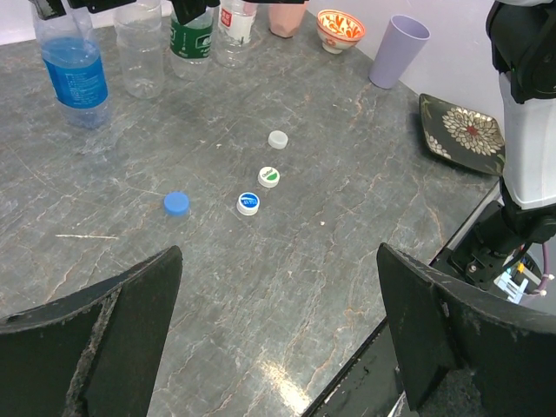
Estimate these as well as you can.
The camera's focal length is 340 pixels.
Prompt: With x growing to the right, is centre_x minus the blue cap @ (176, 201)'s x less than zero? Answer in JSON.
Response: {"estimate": "no"}

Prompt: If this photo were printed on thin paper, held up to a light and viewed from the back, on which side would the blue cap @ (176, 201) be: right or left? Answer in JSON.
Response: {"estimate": "right"}

